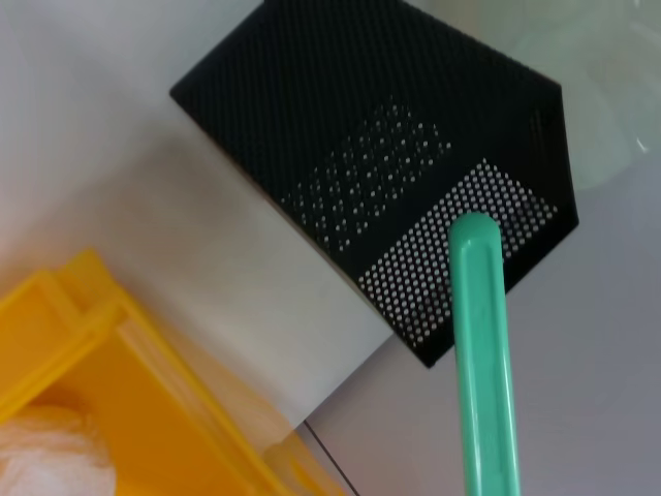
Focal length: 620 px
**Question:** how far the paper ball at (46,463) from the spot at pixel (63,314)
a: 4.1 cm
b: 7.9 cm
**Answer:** b

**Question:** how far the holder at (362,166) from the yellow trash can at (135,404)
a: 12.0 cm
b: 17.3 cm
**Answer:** b

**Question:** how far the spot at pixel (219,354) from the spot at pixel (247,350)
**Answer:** 1.7 cm

